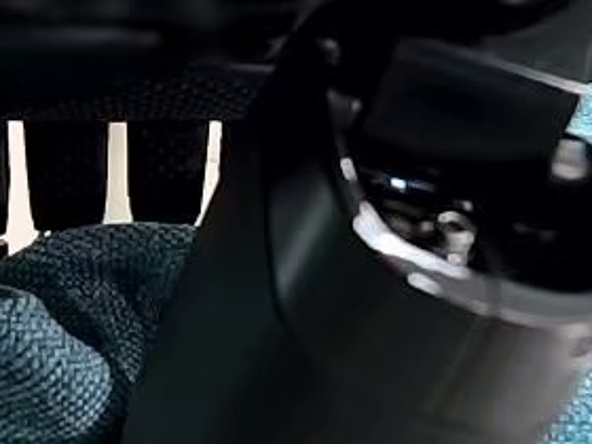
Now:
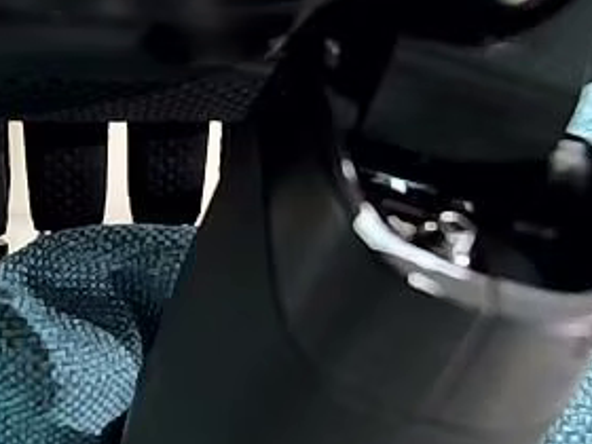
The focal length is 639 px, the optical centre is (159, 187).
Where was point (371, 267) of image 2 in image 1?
on the gripper
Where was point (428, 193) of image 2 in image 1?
on the gripper
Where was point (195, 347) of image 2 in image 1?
on the gripper
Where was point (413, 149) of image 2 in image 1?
on the gripper
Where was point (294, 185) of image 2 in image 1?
on the gripper
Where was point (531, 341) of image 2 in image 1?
on the gripper
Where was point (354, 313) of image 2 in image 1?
on the gripper
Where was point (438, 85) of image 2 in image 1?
on the gripper
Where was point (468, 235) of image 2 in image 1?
on the gripper
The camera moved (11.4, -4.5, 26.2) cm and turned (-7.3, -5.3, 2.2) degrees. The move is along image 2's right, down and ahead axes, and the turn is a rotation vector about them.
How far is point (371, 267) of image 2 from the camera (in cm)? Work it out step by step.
Same point in image 1: it moves with the camera, so can't triangulate
Depth by eye ≈ 6.3 cm
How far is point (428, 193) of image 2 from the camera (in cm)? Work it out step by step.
Same point in image 1: it moves with the camera, so can't triangulate
Depth by eye ≈ 7.3 cm
